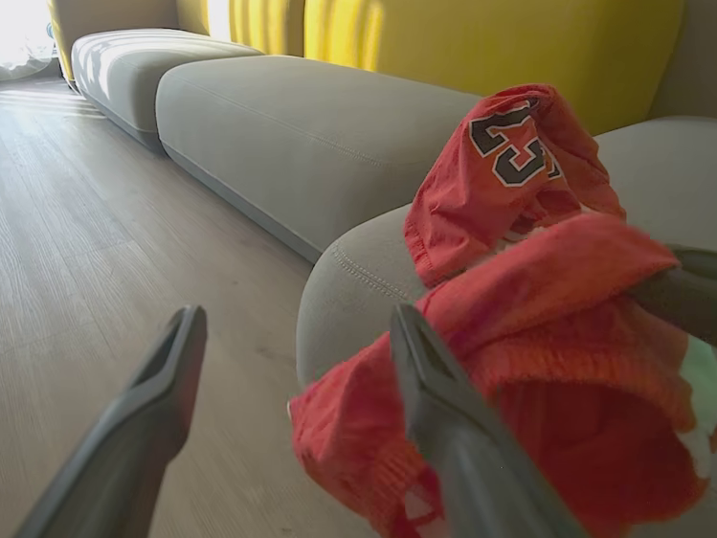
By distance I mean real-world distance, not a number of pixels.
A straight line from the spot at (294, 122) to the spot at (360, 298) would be 60.4 cm long.
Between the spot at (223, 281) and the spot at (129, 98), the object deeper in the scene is the spot at (129, 98).
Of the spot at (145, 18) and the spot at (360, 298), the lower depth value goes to the spot at (360, 298).
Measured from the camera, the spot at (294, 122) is 99.4 cm away.
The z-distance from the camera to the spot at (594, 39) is 104.8 cm.
